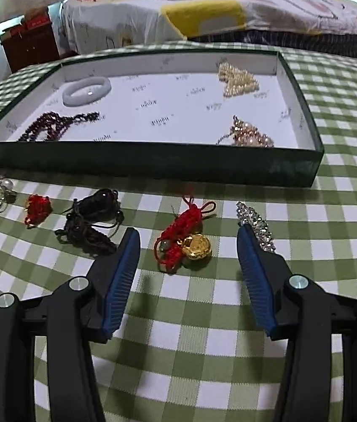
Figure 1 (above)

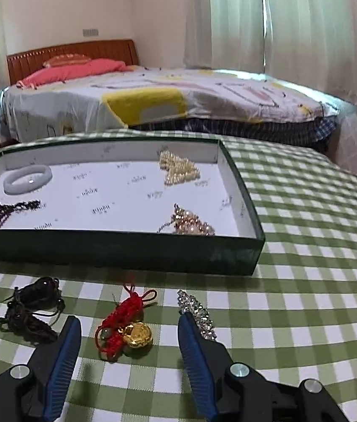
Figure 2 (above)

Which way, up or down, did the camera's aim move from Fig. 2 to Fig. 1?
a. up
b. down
b
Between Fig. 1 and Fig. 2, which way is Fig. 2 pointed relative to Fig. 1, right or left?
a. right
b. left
a
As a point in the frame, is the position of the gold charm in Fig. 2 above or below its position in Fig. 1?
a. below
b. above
a
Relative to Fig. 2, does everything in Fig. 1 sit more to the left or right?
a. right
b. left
a
